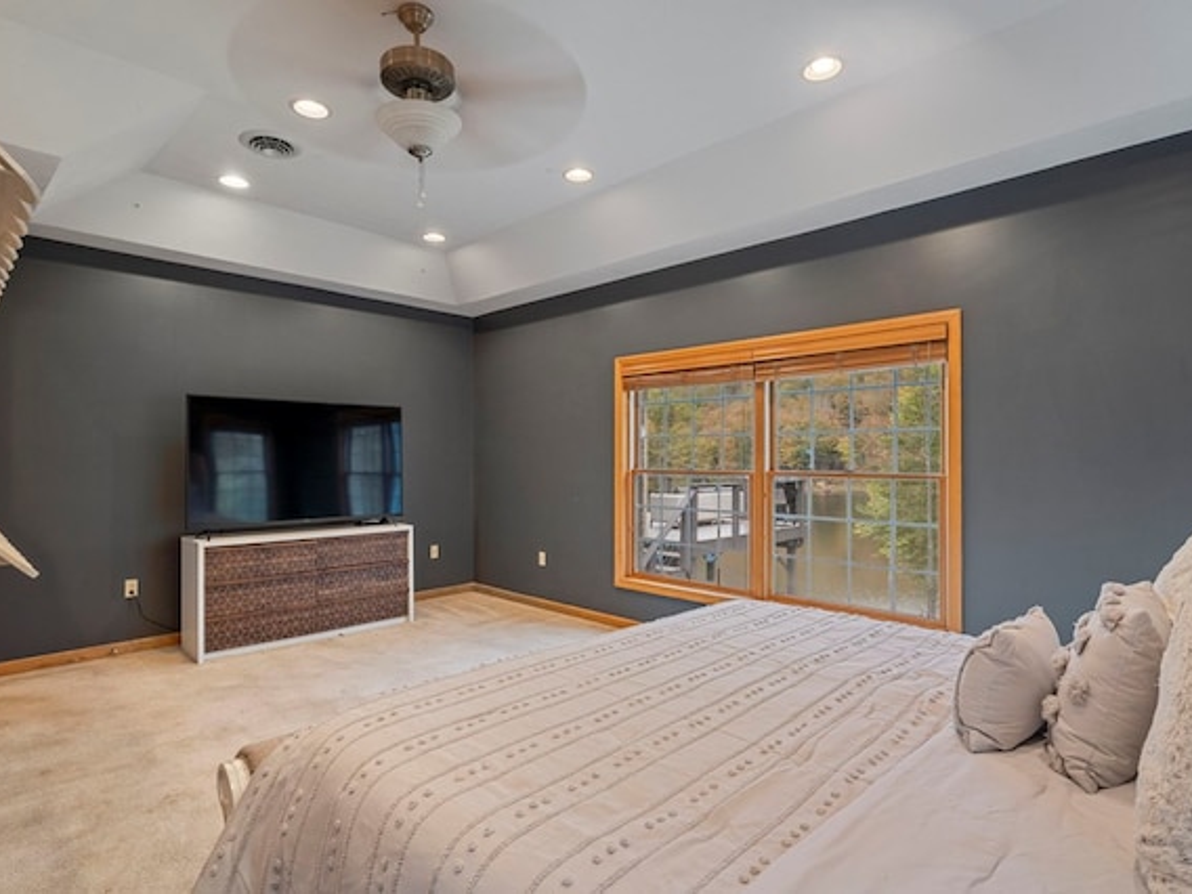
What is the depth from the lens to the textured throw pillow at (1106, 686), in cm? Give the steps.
Edge pixels: (1148, 581), (1086, 792)
Actual size parallel to the image plane ≈ 40.0 cm
Size in the image = √((1148 − 1086)² + (792 − 581)²) = 220 px
Focal length ≈ 640 px
Depth = focal length × actual size / size in the image = 640 × 40.0 / 220 = 116.4 cm
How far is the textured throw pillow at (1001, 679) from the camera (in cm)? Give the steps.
Edge pixels: (1032, 607), (986, 752)
Actual size parallel to the image plane ≈ 31.3 cm
Size in the image = √((1032 − 986)² + (752 − 607)²) = 152 px
Depth = focal length × actual size / size in the image = 640 × 31.3 / 152 = 131.8 cm
